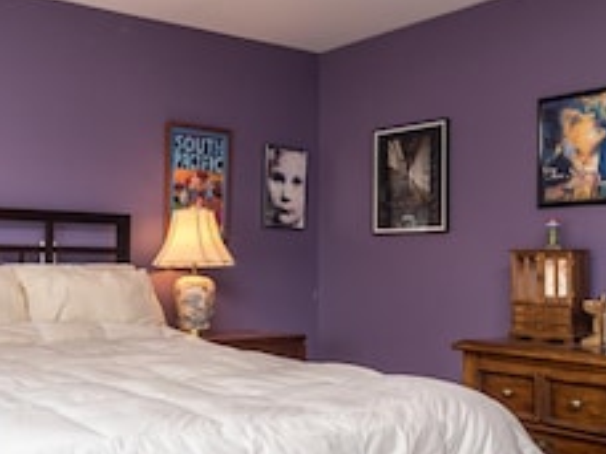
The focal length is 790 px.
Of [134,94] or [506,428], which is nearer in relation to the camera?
[506,428]

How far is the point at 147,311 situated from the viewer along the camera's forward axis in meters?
3.70

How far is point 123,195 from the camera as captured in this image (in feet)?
14.0

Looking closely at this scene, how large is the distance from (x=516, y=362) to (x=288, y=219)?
5.91 feet

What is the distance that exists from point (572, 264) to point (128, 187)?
7.10ft

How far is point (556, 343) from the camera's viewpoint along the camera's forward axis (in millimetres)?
3959

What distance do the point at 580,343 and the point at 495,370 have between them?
370 millimetres

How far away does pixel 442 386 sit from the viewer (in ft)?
7.71

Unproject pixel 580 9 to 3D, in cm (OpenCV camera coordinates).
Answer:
(124, -103, 421)

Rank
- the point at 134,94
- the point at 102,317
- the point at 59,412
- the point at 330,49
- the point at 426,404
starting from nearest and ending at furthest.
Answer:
the point at 59,412, the point at 426,404, the point at 102,317, the point at 134,94, the point at 330,49

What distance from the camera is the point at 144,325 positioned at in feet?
11.9

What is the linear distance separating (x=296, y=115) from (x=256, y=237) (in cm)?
86

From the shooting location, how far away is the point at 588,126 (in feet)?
13.7

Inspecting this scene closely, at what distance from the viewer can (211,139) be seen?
15.5 feet

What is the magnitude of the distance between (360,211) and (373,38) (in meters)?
1.06

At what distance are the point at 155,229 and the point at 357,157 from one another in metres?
1.42

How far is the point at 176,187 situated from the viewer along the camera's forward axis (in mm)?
4512

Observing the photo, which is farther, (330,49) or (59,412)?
(330,49)

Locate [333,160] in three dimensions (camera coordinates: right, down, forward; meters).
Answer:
(0.15, -0.43, 5.29)

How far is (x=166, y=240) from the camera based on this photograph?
14.2 feet

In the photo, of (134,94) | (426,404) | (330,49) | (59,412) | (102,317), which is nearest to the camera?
(59,412)

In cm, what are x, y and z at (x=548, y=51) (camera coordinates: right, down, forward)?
(114, -86, 433)

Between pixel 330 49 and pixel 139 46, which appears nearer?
pixel 139 46
